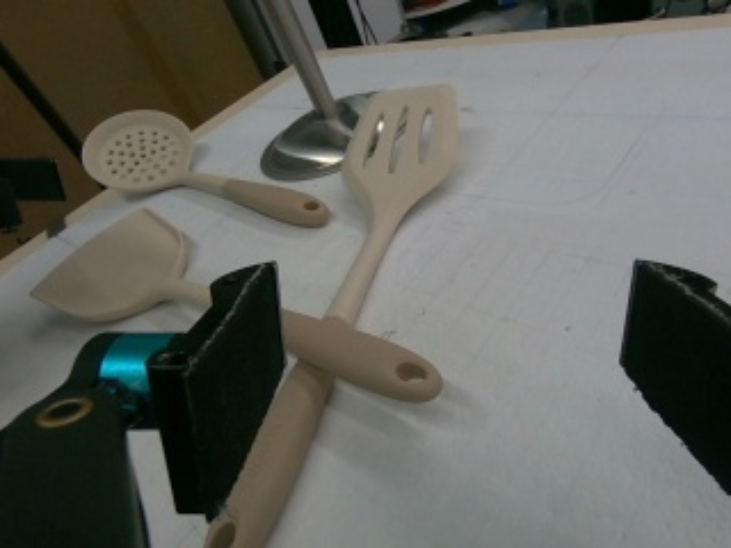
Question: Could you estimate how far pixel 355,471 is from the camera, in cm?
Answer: 19 centimeters

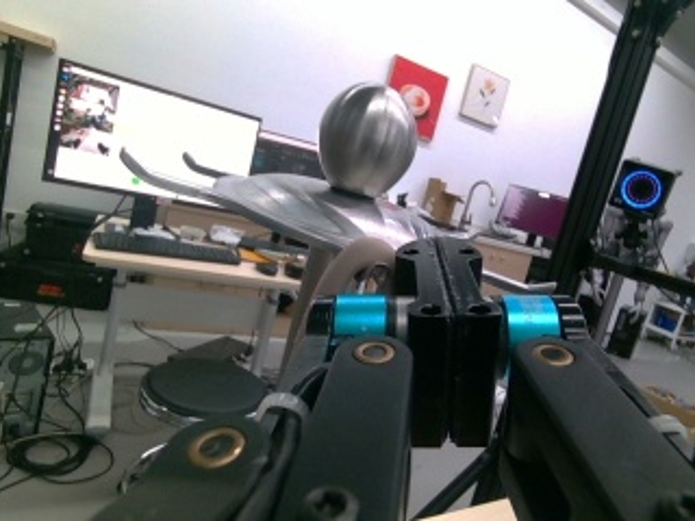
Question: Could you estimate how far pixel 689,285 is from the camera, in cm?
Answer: 105 centimeters

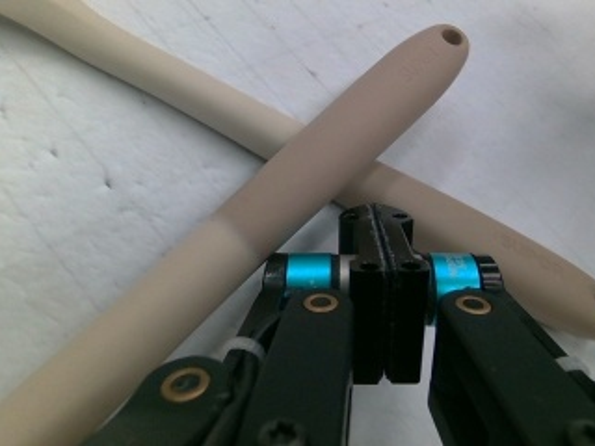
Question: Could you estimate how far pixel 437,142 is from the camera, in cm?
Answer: 15 centimeters

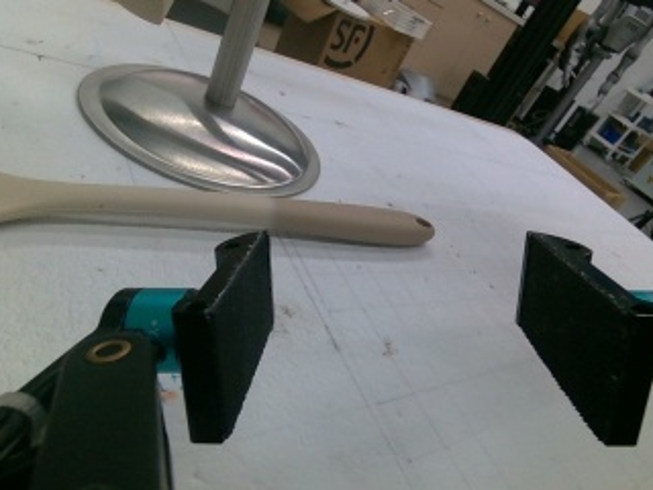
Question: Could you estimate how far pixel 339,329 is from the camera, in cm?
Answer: 20 centimeters

